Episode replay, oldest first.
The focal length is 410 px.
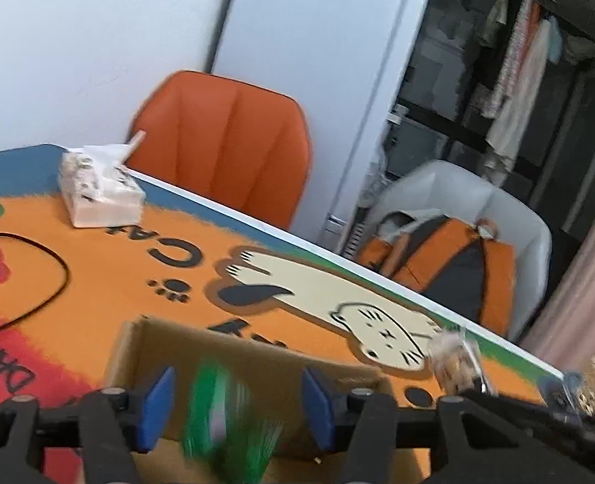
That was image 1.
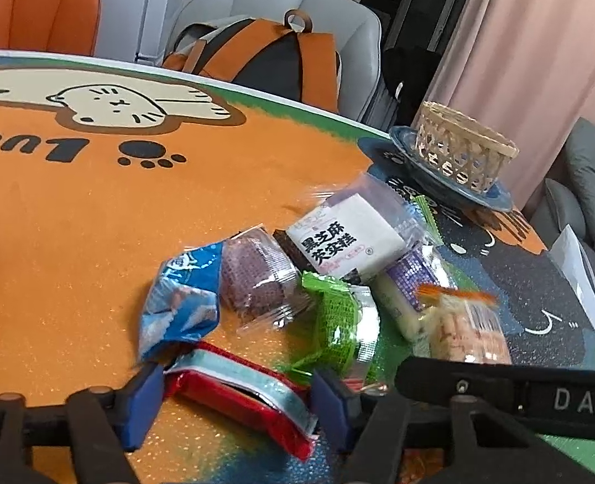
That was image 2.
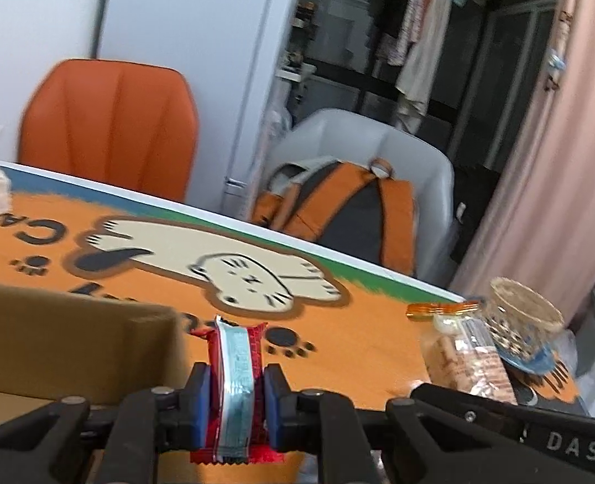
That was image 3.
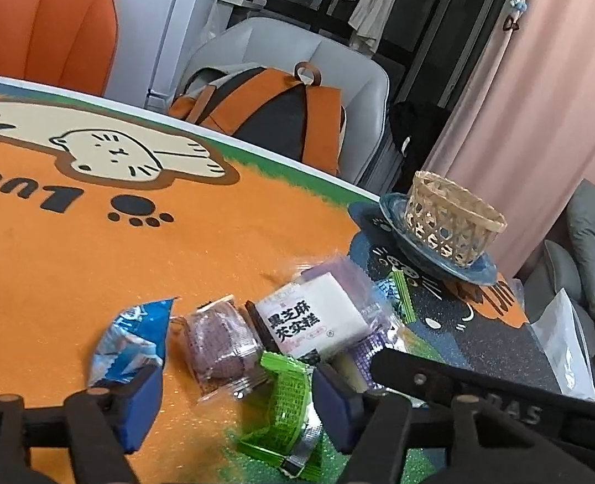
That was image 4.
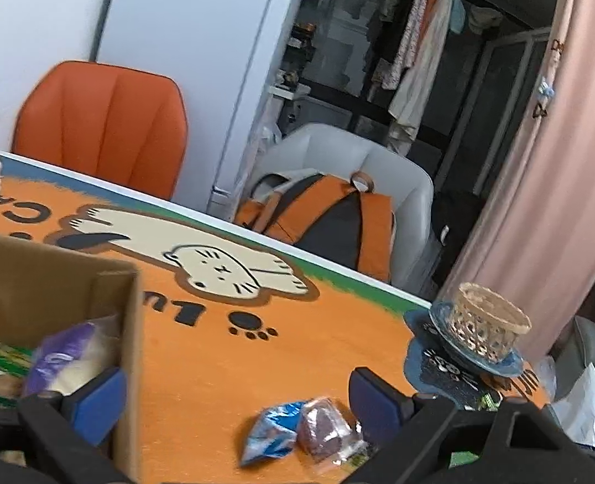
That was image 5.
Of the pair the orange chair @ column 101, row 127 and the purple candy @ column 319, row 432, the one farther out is the orange chair.
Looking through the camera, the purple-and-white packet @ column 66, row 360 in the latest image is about 0.195 meters away.
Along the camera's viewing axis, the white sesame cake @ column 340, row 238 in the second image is 0.226 meters out.
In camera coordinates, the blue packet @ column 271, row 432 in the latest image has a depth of 0.258 meters.
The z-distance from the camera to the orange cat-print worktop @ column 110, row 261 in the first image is 0.408 meters.
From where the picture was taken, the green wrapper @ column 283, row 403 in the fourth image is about 0.185 meters away.
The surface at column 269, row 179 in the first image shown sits 1.070 meters from the camera.
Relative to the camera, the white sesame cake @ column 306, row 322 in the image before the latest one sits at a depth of 0.231 meters.
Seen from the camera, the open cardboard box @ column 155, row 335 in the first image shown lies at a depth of 0.203 meters.
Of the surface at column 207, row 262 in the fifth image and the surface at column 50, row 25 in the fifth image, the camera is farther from the surface at column 50, row 25 in the fifth image.
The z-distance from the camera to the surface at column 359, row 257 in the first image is 0.923 meters.
